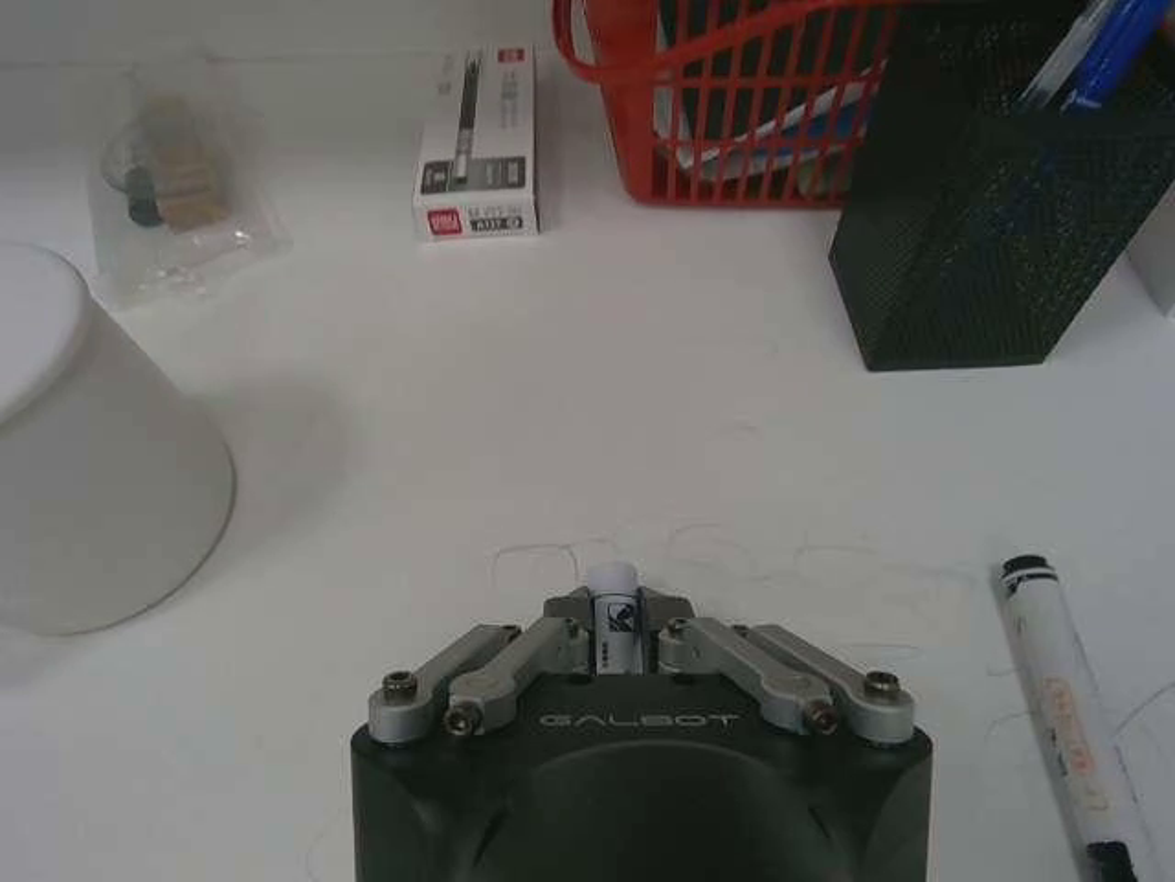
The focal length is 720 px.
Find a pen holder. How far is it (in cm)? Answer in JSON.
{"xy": [992, 203], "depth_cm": 22.3}
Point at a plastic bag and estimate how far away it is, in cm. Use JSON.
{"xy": [175, 184], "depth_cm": 36.3}
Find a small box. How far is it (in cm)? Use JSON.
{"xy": [478, 147], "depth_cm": 35.2}
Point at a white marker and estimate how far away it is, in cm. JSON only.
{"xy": [1060, 713], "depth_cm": 20.2}
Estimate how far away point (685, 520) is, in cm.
25.5
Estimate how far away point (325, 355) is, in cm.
30.7
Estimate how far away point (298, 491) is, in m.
0.269
